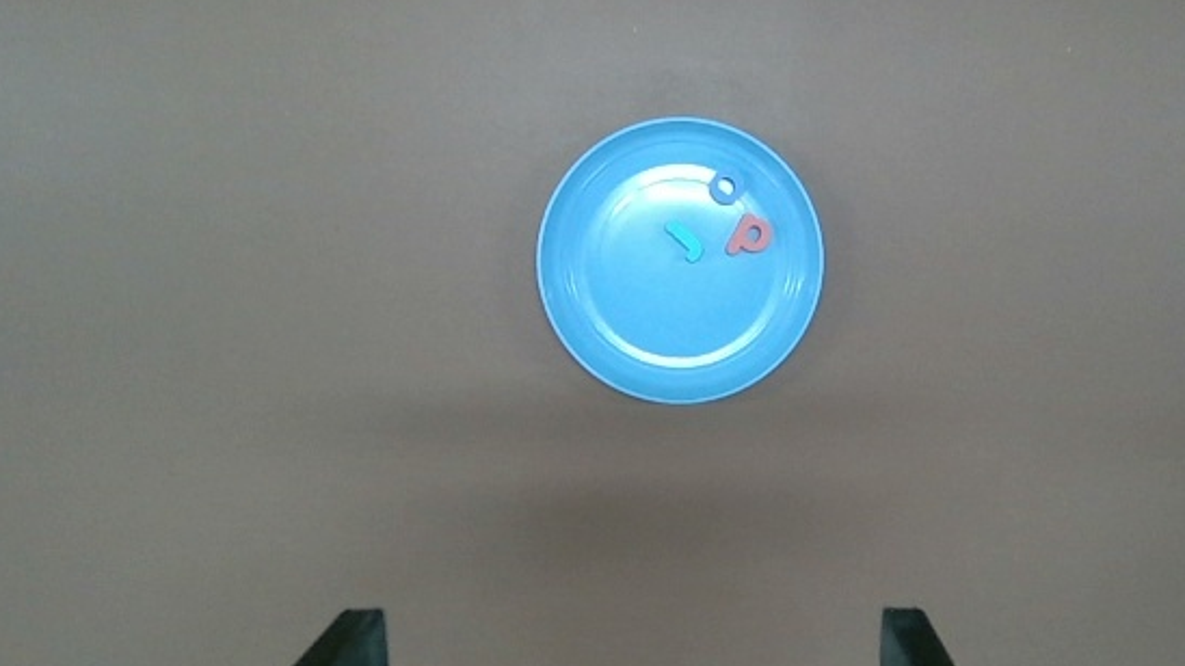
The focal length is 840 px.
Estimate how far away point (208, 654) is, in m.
0.62
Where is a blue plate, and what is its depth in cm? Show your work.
Location: (680, 236)
Endpoints: (681, 117), (681, 403)
Apparent span = 403 − 117 = 286 px
Real span ≈ 19.8 cm
Depth = focal length × real span ÷ apparent span = 840 × 19.8 ÷ 286 = 58.2 cm
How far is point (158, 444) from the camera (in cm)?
59.9
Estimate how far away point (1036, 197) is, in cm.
60.9
